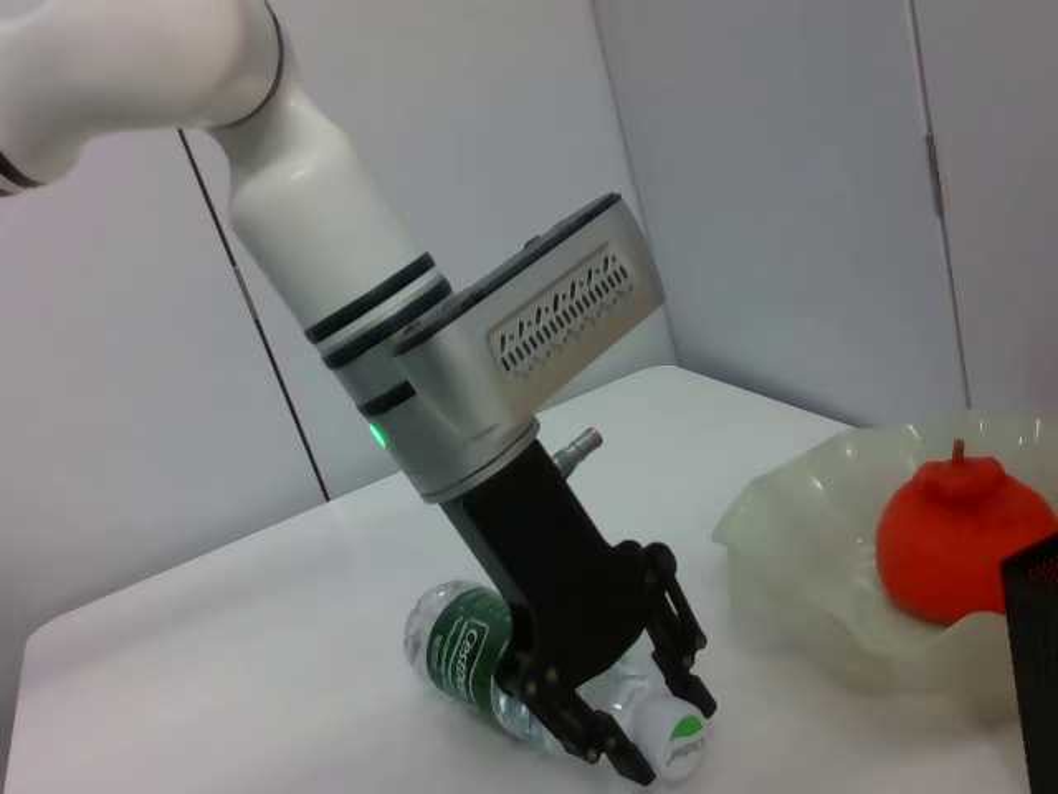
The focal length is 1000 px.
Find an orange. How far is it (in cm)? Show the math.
Location: (954, 533)
Opposite edges: (908, 612), (1003, 471)
Size in pixels = sqrt((1003 - 908)^2 + (612 - 471)^2) = 170 px
Actual size ≈ 8.3 cm
Depth = focal length * actual size / size in pixels = 1000 * 8.3 / 170 = 48.8 cm
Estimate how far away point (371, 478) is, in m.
0.905
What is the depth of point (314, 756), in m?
0.538
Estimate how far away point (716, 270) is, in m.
0.841
